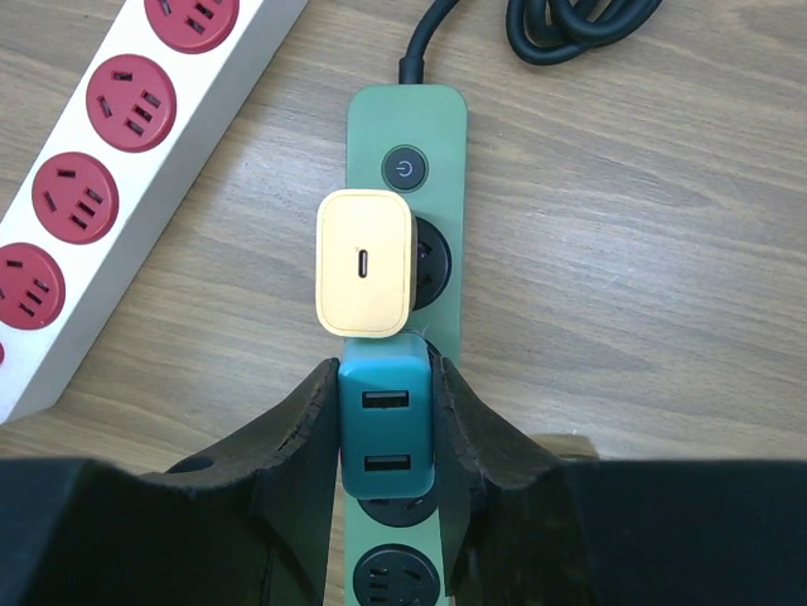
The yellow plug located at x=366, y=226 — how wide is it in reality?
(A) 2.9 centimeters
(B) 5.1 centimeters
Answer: A
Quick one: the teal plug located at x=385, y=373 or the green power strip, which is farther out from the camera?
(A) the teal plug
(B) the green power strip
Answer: B
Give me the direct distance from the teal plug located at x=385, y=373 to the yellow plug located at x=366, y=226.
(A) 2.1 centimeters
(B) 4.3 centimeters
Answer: B
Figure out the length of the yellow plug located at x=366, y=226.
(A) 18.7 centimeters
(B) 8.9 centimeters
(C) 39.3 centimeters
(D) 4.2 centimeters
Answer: D
